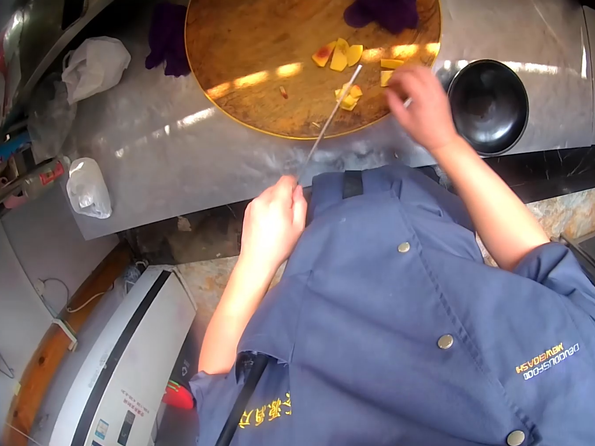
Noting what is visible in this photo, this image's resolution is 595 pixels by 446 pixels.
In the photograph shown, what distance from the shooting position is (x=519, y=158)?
1194 millimetres

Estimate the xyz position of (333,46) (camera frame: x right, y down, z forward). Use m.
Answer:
(0.050, -0.304, 0.389)

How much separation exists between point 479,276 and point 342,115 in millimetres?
353

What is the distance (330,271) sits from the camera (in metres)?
0.294

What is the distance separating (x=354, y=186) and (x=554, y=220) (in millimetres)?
2045

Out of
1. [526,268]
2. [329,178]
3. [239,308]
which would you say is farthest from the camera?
[329,178]

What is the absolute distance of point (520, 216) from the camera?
0.905 feet

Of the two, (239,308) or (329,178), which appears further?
(329,178)

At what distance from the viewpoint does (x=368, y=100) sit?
1.407ft

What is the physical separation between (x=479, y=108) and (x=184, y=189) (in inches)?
28.64

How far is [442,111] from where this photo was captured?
31.8 centimetres

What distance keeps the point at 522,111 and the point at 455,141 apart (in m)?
0.294

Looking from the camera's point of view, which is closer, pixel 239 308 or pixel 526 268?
pixel 526 268

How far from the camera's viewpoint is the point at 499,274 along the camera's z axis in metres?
0.186

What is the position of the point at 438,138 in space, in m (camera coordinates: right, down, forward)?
(0.195, -0.120, 0.329)

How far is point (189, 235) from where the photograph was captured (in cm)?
179.5

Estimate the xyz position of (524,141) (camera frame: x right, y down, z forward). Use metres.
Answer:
(0.549, -0.204, 0.465)

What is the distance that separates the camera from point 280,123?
470 mm

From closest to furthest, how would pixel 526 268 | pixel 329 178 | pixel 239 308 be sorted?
pixel 526 268 → pixel 239 308 → pixel 329 178

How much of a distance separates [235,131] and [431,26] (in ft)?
1.479

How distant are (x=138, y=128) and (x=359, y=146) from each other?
1.858 feet

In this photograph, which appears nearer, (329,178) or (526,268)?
(526,268)

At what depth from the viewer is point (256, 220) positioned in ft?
1.146
